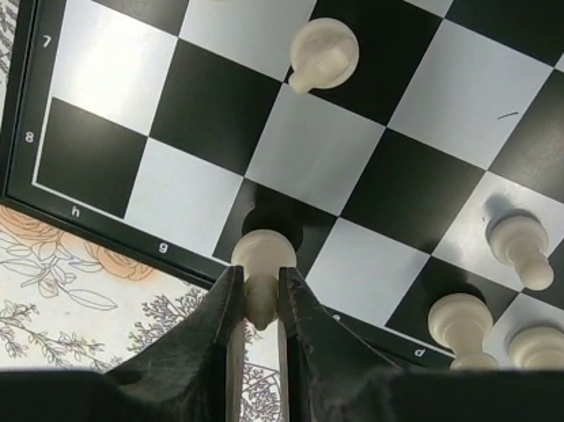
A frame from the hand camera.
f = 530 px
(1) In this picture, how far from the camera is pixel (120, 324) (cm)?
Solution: In camera coordinates, pixel (120, 324) has a depth of 21.8 centimetres.
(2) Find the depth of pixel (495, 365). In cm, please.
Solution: Measured from the camera, pixel (495, 365) is 15.1 centimetres away.
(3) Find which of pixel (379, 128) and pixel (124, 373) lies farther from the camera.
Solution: Of pixel (379, 128) and pixel (124, 373), the camera is farther from pixel (379, 128).
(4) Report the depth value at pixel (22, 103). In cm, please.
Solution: The distance between the lens and pixel (22, 103) is 16.1 centimetres.
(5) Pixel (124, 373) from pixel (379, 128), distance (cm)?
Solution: Taking depth into account, pixel (124, 373) and pixel (379, 128) are 10.2 centimetres apart.
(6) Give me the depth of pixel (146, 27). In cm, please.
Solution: From the lens, pixel (146, 27) is about 14.6 centimetres away.
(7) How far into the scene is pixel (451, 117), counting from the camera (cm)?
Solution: Pixel (451, 117) has a depth from the camera of 14.7 centimetres.
